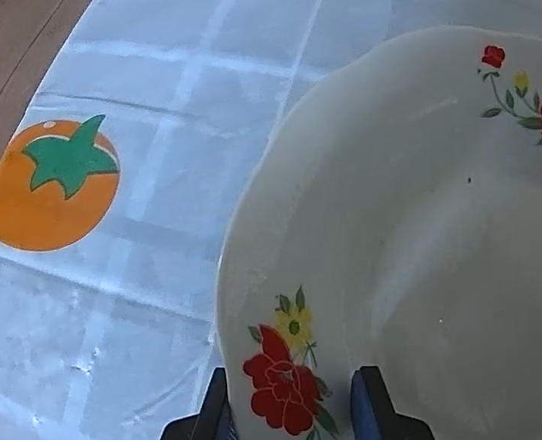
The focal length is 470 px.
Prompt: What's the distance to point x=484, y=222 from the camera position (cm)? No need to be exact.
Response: 14 cm

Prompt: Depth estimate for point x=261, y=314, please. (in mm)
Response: 108 mm

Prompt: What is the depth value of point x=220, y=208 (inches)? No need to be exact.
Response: 8 in

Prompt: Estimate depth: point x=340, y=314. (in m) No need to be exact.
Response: 0.12 m

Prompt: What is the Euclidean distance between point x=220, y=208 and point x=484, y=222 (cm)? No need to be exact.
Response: 12 cm

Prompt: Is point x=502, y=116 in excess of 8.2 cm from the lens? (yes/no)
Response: yes

